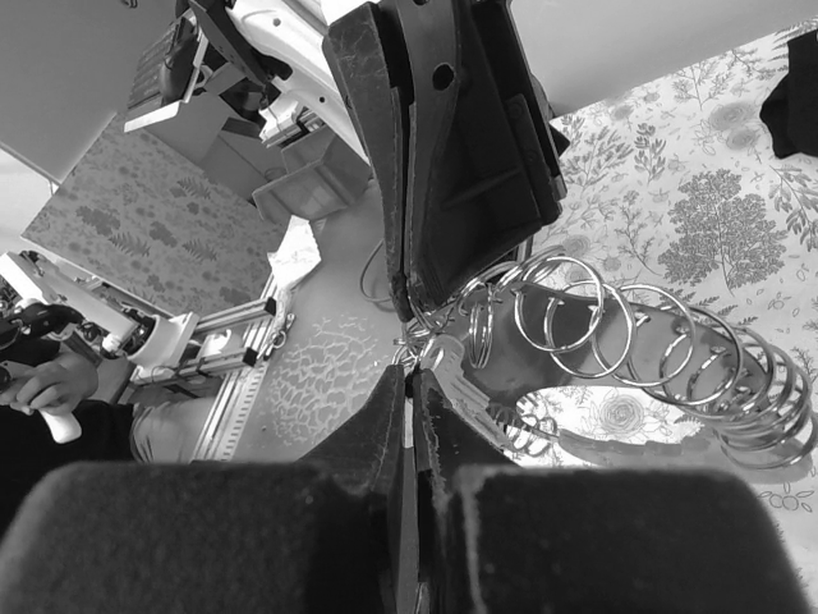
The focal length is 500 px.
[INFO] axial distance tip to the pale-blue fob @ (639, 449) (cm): 10.0
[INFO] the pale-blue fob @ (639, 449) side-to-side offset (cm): right by 19.0
